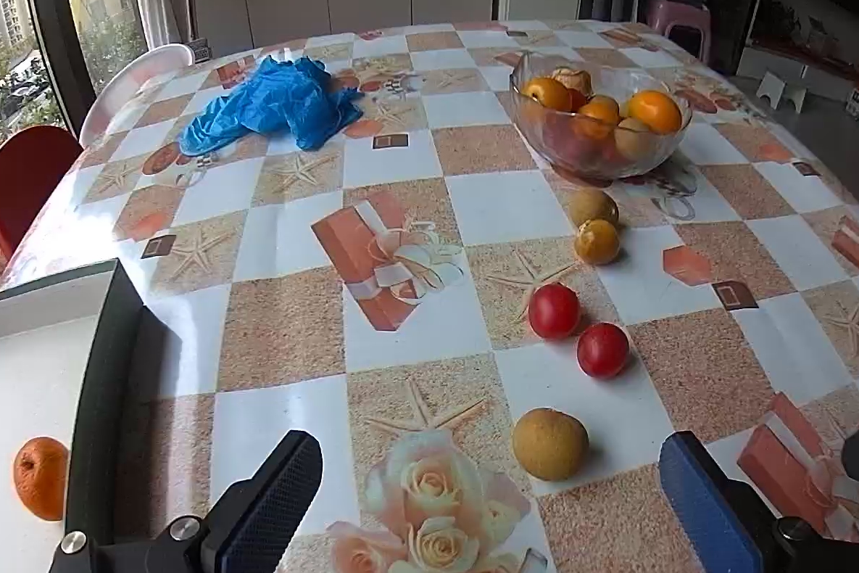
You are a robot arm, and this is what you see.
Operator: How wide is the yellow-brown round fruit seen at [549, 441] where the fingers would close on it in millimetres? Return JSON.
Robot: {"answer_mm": 27}
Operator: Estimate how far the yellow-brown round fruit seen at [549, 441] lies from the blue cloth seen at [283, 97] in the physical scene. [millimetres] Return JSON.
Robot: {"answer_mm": 315}
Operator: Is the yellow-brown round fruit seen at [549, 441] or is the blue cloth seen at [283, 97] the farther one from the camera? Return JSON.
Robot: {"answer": "blue cloth"}
